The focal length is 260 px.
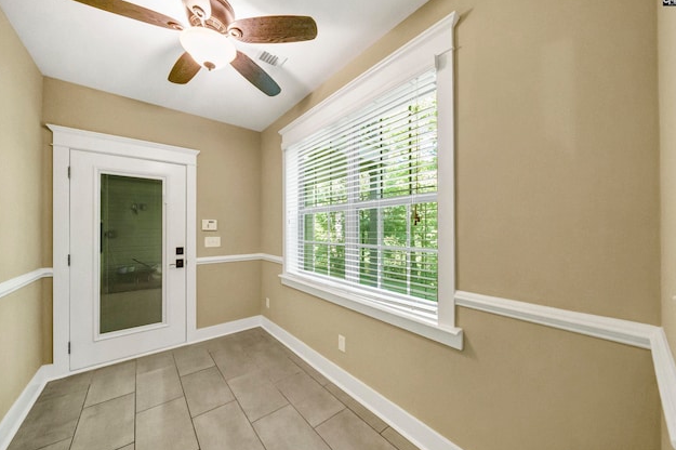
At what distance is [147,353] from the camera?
8.71 feet

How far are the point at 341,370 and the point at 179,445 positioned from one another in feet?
3.73

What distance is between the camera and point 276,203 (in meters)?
3.11

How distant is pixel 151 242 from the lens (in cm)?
272

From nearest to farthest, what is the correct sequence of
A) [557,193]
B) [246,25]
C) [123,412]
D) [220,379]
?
1. [557,193]
2. [246,25]
3. [123,412]
4. [220,379]

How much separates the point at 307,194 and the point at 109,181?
6.35 ft

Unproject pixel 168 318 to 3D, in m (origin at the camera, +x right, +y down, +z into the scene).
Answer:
(-1.84, 1.02, 2.78)

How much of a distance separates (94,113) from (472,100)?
323 cm

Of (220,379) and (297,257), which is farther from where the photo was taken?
(297,257)

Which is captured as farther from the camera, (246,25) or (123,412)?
(123,412)

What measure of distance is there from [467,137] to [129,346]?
347 cm

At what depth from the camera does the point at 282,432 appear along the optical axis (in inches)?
64.4

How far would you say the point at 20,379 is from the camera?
5.88 ft

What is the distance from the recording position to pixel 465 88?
4.38 ft

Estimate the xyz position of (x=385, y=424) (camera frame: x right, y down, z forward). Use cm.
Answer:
(32, 132, 169)

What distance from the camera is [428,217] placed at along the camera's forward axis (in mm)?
1537

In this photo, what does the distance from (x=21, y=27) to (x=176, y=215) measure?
169 cm

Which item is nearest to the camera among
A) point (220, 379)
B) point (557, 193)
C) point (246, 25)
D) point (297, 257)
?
point (557, 193)

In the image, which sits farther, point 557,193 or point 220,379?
point 220,379

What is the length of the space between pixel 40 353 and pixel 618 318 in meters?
3.80

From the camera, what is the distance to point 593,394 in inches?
38.4

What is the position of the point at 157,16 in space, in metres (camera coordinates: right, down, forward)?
(-0.93, -1.07, 1.32)

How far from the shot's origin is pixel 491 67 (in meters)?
1.24
